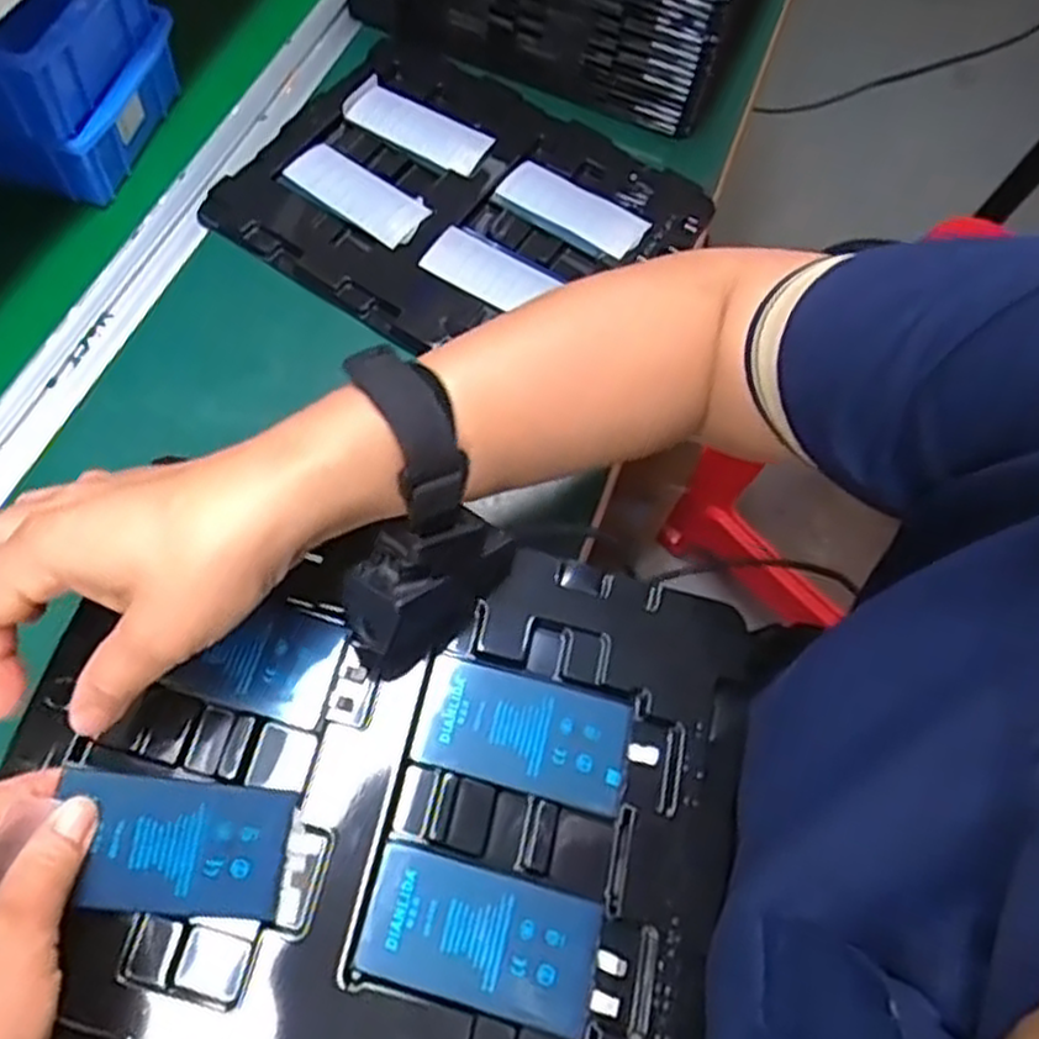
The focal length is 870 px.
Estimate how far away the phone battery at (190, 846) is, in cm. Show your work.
Edges: (56, 794), (294, 821)
Actual size: about 8.7 cm
Apparent size = sqrt((294 - 56)^2 + (821 - 794)^2) = 240 px
Depth = focal length * actual size / apparent size = 870 * 8.7 / 240 = 31.5 cm
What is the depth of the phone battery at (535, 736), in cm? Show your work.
Edges: (423, 703), (626, 764)
Actual size: about 8.6 cm
Apparent size = sqrt((626 - 423)^2 + (764 - 703)^2) = 212 px
Depth = focal length * actual size / apparent size = 870 * 8.6 / 212 = 35.3 cm
